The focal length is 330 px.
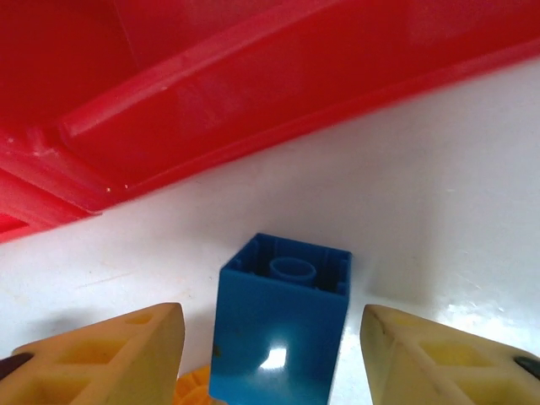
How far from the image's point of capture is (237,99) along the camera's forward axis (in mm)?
63

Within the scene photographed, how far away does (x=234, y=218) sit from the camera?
0.11m

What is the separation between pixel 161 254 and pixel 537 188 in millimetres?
118

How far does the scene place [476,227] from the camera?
0.305 feet

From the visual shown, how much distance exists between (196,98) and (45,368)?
0.06m

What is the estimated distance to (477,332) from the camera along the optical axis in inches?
3.87

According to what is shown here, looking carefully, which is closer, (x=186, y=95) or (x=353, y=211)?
(x=186, y=95)

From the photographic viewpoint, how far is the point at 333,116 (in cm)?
7.1

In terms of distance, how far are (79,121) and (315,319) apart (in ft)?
0.21

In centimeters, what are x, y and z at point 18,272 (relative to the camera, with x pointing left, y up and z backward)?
(10.8, -3.0, -14.2)

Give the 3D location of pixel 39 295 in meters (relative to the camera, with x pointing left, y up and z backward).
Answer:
(0.099, -0.040, -0.142)

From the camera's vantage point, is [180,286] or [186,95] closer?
[186,95]

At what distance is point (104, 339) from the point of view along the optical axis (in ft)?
0.23

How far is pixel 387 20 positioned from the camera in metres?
0.05

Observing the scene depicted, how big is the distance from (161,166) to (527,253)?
10.0cm

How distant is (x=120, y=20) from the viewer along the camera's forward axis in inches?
4.16

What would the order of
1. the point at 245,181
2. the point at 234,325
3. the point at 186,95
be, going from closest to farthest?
1. the point at 186,95
2. the point at 234,325
3. the point at 245,181

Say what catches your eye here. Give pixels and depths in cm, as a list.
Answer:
- tray wall [212, 110]: 6.4 cm
- upended blue brick [278, 330]: 7.9 cm
